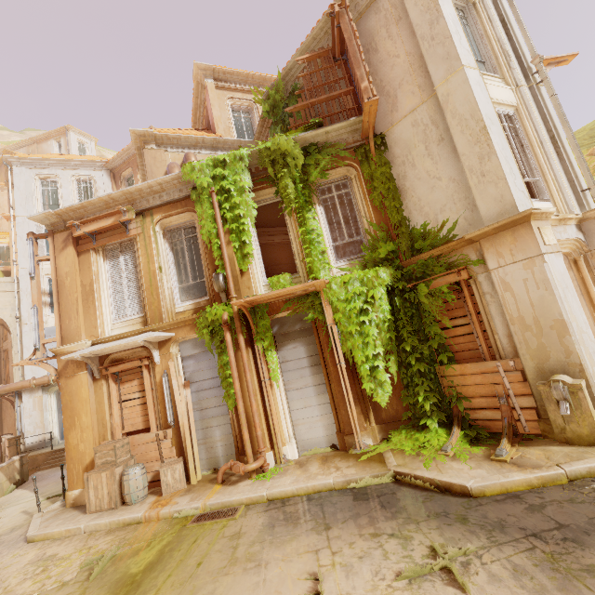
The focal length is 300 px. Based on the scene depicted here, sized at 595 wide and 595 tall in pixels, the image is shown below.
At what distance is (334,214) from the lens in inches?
529

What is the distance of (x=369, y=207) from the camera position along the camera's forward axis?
8812 mm

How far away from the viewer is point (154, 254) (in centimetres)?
962

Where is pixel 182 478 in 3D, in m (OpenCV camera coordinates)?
(-3.03, 4.77, 7.85)

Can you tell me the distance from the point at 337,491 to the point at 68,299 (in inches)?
383

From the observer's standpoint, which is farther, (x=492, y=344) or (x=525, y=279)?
(x=492, y=344)

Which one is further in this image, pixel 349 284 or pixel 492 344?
pixel 349 284

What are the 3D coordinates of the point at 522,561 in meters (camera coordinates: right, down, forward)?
(2.68, 3.14, 3.54)

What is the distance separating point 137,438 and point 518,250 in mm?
10929

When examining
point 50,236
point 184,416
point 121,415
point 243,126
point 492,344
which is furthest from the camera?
point 243,126

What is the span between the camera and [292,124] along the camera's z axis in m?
9.47

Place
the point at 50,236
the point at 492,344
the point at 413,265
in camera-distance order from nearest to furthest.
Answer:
1. the point at 492,344
2. the point at 413,265
3. the point at 50,236

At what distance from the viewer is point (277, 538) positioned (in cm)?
505

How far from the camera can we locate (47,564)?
5.89m

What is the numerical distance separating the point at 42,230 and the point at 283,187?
855 inches

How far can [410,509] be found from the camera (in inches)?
199

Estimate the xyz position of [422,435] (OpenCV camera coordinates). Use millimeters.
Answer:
(3008, 3321, 7156)

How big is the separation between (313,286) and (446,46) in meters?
6.70

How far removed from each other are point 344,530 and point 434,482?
6.17 ft

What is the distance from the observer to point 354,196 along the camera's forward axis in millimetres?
9203

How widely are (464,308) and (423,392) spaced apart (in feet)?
7.71

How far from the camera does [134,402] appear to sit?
913 cm
